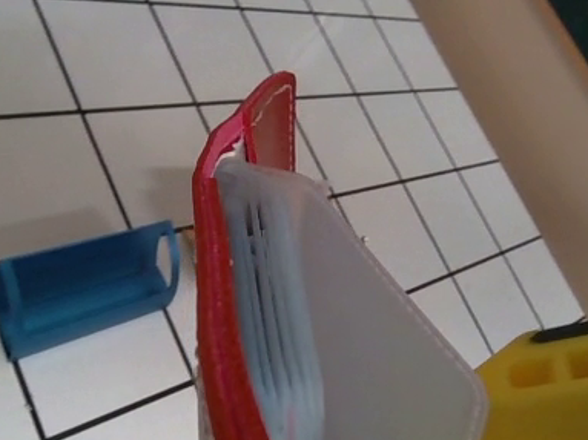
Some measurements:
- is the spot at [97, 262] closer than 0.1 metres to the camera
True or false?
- false
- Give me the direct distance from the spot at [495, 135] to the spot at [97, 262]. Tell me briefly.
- It comes to 0.609 metres.
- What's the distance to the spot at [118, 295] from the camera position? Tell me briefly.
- The spot at [118, 295] sits about 0.351 metres away.
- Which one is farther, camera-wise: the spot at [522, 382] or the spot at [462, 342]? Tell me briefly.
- The spot at [462, 342].
